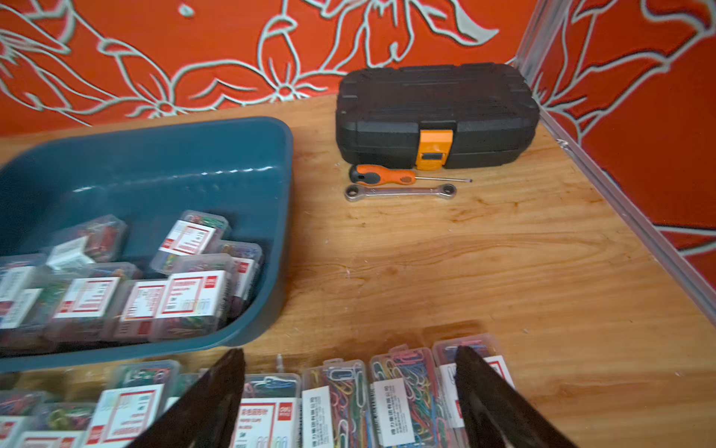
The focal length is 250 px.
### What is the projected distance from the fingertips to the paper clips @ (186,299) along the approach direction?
Along the tool axis, the paper clips @ (186,299) sits beyond the tool tip by 9.3 cm.

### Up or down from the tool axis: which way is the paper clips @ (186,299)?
To aim directly at the paper clips @ (186,299), the end effector must shift, in its own frame, down.

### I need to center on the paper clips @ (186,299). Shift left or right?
Aligning the TCP with the paper clips @ (186,299) requires a shift to the left.

